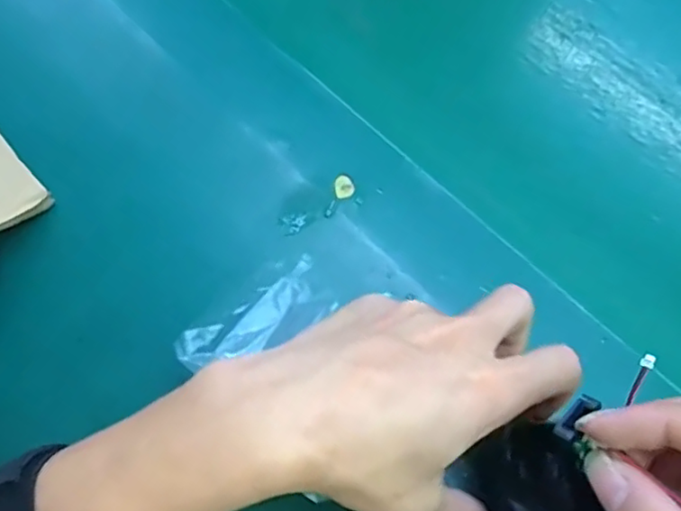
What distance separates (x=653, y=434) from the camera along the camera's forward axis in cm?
20.2

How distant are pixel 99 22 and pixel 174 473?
0.958 feet

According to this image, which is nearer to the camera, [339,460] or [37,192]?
[339,460]

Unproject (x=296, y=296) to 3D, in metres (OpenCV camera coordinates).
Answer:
(-0.019, 0.018, 0.263)

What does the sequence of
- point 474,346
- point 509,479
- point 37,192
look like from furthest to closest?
point 37,192 > point 509,479 > point 474,346

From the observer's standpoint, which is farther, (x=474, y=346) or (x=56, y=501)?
(x=474, y=346)

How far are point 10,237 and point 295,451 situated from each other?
0.699 feet

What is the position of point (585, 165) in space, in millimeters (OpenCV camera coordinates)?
(147, -54, 380)

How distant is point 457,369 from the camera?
228 mm

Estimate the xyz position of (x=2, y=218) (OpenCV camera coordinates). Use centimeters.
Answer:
(-17.1, -1.9, 30.7)

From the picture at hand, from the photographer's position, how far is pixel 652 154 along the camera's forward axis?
36.6cm

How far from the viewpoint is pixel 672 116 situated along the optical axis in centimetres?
37.6

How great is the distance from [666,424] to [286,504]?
6.14 inches

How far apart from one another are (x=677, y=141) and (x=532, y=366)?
8.05 inches

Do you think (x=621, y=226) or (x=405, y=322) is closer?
(x=405, y=322)

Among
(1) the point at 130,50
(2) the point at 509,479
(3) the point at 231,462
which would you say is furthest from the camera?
(1) the point at 130,50

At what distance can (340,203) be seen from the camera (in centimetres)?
33.6

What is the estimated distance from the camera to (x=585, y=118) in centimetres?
37.7

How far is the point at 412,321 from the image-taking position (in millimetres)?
243

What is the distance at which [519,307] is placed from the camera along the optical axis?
0.883 ft

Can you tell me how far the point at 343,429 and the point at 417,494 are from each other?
0.145ft

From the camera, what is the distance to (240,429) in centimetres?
20.2

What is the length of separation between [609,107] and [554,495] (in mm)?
227
